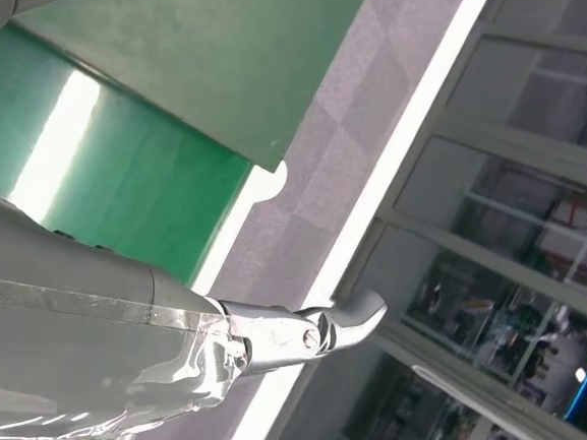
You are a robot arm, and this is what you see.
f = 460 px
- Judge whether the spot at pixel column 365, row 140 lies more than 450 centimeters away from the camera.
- no
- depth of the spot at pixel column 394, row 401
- 316 centimeters
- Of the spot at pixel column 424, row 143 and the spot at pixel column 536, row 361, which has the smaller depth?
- the spot at pixel column 536, row 361
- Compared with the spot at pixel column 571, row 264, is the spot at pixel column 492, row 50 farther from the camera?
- yes
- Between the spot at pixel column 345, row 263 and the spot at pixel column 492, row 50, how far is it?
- 189 centimeters
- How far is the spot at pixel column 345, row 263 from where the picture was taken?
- 347 centimeters
